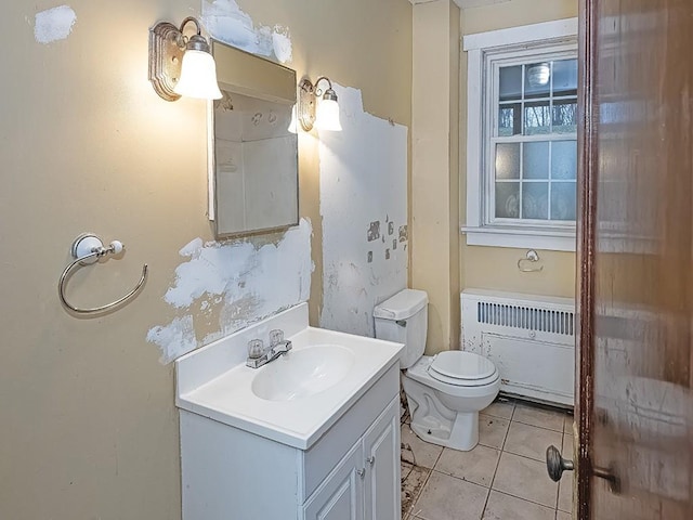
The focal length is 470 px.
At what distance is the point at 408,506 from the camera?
2.03 metres

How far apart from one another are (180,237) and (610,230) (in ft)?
3.46

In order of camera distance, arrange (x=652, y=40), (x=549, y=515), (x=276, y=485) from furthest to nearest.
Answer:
(x=549, y=515) > (x=276, y=485) > (x=652, y=40)

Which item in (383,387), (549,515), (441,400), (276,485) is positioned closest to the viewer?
(276,485)

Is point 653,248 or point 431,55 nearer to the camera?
point 653,248

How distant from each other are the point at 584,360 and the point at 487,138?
241 centimetres

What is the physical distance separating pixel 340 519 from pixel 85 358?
804 mm

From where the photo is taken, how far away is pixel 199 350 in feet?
4.50

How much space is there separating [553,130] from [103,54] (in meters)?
2.51

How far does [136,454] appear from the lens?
121 centimetres

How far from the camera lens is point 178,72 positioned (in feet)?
4.08

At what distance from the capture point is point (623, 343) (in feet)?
1.72

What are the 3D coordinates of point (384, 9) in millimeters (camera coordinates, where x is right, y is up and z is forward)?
(197, 1284, 2428)

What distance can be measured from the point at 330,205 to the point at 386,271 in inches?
27.0

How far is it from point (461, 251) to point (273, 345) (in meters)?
1.79

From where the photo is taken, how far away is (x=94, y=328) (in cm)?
109

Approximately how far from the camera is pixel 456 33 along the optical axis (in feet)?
9.30

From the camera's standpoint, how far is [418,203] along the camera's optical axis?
114 inches

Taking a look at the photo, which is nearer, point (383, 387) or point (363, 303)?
point (383, 387)

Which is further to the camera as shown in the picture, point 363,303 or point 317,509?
point 363,303

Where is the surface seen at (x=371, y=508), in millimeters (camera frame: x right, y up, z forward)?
(82, -797, 1521)

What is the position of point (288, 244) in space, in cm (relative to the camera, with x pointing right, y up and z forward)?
(-21, 6, 174)

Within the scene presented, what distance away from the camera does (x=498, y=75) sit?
292 centimetres
